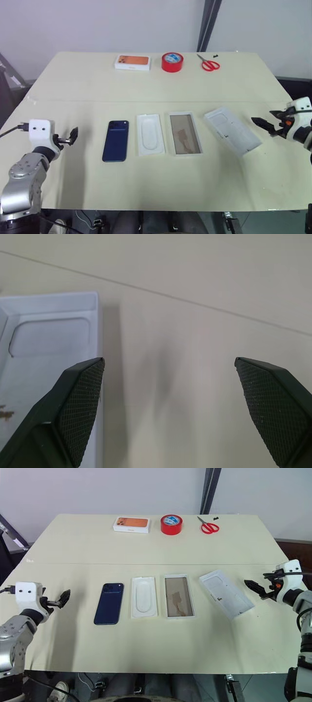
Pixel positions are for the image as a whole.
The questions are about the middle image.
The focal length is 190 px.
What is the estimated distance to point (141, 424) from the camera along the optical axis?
15.6cm

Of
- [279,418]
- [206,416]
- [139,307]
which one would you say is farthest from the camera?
[139,307]

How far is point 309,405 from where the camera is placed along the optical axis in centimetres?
5.8

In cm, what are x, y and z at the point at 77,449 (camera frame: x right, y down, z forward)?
(-2.7, 3.4, 6.7)

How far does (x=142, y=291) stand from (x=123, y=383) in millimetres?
128

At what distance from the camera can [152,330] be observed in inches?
8.39

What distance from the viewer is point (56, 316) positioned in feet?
0.688

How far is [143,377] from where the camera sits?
0.180 m

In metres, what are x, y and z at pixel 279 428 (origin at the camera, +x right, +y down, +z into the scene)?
(0.045, 0.028, 0.068)

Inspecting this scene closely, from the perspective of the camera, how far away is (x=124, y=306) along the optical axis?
23.0 centimetres

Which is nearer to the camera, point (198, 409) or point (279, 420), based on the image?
point (279, 420)

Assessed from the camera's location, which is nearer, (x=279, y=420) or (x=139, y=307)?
(x=279, y=420)

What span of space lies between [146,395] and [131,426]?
0.029m

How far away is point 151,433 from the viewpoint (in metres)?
0.154

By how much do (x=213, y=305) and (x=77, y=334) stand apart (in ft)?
0.543

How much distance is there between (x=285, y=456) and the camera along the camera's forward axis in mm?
64

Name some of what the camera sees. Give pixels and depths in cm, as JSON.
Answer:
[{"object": "lid", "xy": [44, 346], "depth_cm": 19.5}]

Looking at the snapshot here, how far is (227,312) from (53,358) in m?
0.201
